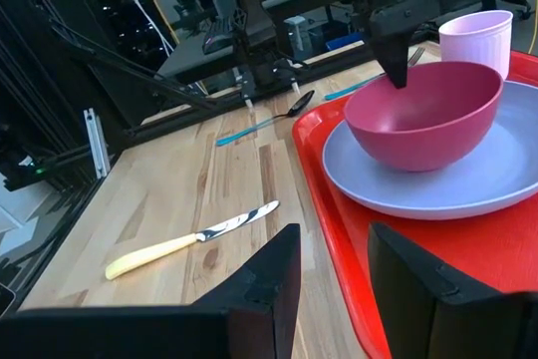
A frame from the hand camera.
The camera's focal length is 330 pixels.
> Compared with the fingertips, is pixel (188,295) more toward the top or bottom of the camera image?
Pixel (188,295) is nearer the bottom of the camera image than the fingertips.
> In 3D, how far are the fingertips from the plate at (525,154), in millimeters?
The gap is 307 mm.
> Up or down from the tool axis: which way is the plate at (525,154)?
For pointing at the plate at (525,154), the required vertical shift in the end effector's frame is down.
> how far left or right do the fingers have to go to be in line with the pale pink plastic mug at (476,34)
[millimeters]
205 mm right to line up with the pale pink plastic mug at (476,34).
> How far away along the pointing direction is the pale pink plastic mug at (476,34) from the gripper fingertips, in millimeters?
338 mm.
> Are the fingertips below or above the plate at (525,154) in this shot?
The fingertips appear below the plate at (525,154) in the shot.
